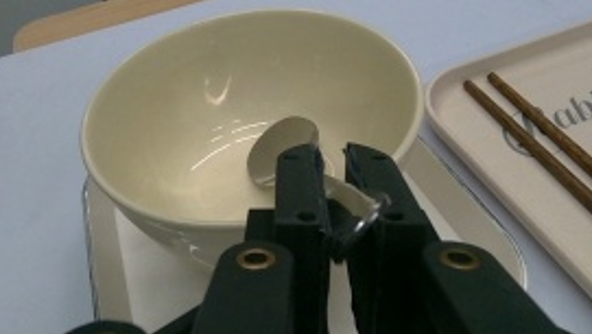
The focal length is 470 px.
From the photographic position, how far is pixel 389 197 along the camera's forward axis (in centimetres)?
8.4

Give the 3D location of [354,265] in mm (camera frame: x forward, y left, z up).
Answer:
(87, -11, -18)

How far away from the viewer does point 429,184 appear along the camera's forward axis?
21.1 cm

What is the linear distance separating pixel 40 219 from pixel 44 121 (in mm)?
77

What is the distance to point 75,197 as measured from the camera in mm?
231

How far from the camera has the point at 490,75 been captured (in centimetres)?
25.9

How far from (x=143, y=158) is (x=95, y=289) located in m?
0.053

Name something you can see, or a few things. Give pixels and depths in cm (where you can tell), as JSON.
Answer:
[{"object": "metal spoon", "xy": [267, 151]}, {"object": "beige tray", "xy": [584, 114], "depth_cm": 23.8}, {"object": "cream bowl", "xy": [180, 114], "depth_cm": 21.0}, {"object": "white square plate", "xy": [147, 289], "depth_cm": 19.0}]

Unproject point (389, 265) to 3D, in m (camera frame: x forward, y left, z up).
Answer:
(0.077, -0.015, -0.016)

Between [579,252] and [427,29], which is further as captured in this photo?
[427,29]

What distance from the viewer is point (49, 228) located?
0.719ft

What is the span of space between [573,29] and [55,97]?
312 mm

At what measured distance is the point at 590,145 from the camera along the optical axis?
224 mm

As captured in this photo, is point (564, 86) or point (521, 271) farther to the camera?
point (564, 86)

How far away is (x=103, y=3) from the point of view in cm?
41.5

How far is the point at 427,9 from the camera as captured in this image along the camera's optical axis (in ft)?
1.060

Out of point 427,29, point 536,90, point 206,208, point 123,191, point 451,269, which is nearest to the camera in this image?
point 451,269

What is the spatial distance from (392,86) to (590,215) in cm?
10.0
